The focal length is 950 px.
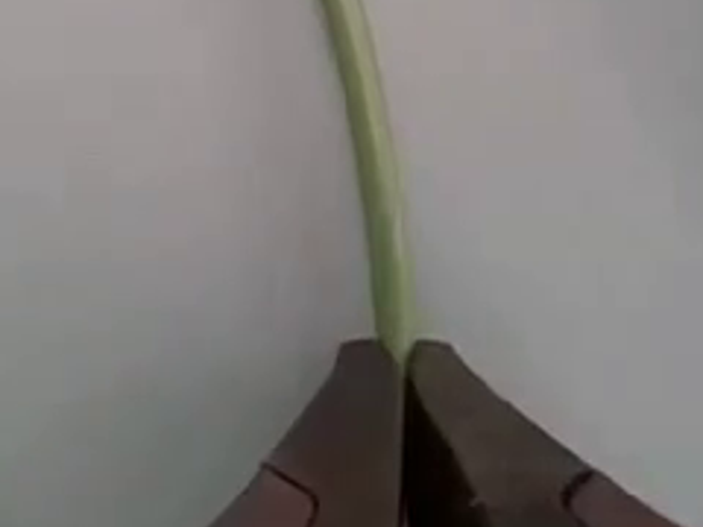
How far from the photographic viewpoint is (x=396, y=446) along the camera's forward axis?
79 mm

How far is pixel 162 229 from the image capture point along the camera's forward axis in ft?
0.32

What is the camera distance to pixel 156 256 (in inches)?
3.84

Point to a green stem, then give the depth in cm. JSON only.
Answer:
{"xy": [352, 80], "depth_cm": 10.0}

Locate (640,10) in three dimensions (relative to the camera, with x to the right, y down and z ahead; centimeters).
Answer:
(3.2, -2.8, 10.5)

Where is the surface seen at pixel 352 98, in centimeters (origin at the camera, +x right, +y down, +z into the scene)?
(0.0, -1.8, 10.0)

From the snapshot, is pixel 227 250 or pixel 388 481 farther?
pixel 227 250

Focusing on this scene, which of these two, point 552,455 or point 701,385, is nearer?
point 552,455

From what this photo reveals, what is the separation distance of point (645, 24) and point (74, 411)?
74 mm

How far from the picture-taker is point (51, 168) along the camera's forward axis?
0.317 ft

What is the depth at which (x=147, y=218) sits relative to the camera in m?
0.10

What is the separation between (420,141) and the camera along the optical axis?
0.10 m

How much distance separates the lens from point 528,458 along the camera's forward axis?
0.08m

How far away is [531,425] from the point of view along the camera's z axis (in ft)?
0.27

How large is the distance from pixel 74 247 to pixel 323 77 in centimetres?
3.2
